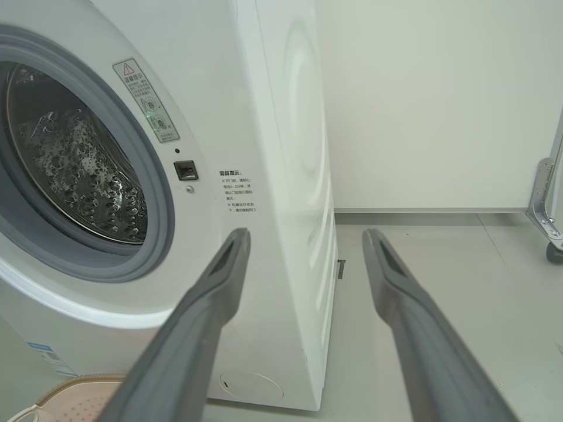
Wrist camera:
Tell me which of point [342, 74] and point [236, 101] is more distant from the lens.
Answer: Point [342, 74]
Find the distance between point [81, 147] and point [313, 255].
Answer: 62.7 centimeters
Depth estimate for point [384, 159], please.
Answer: 89.3 centimeters
Between point [313, 255] and point [81, 147], which is nearer the lens?
Answer: Point [313, 255]
Give me the range from the camera to point [555, 336].
Answer: 55.9 centimeters
